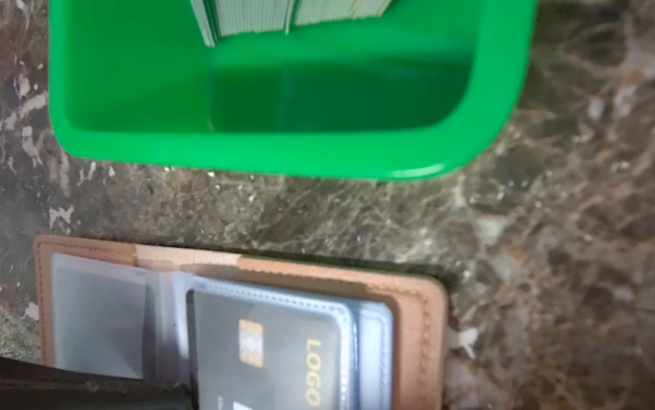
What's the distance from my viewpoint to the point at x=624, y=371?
2.9 in
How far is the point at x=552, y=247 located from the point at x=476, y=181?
0.7 in
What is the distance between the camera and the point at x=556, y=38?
3.2 in
